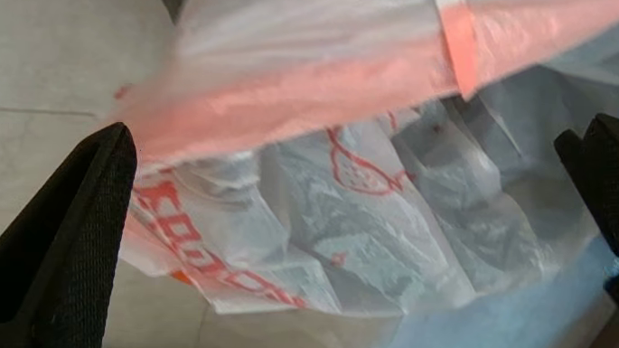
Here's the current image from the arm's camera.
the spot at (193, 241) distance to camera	0.230 m
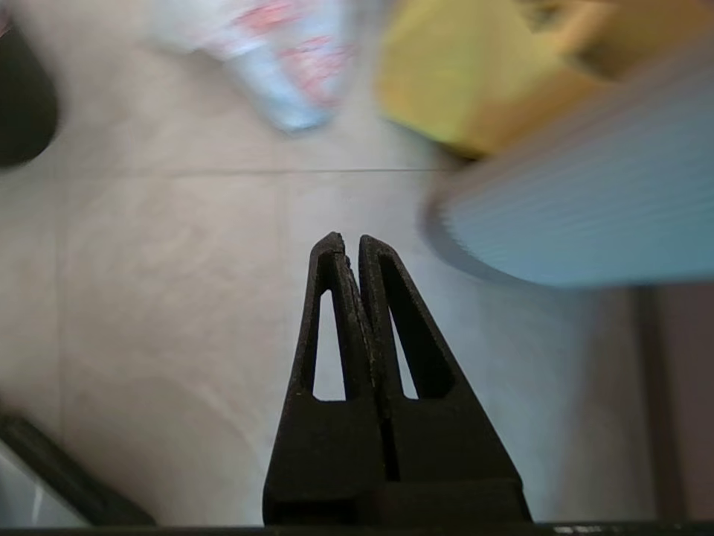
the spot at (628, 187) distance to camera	0.378 m
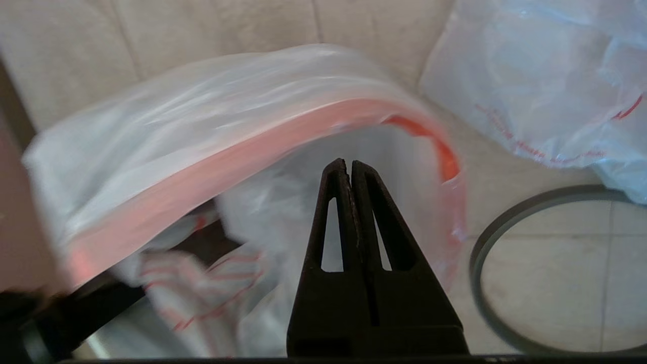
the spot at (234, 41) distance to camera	0.446 m
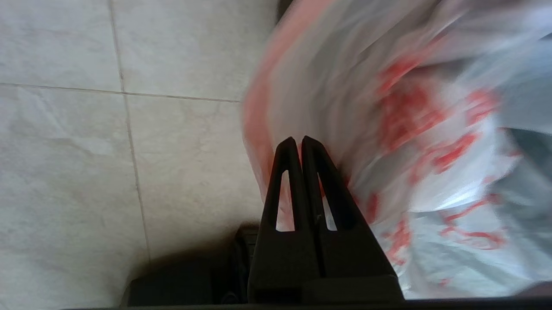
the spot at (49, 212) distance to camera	0.456 m
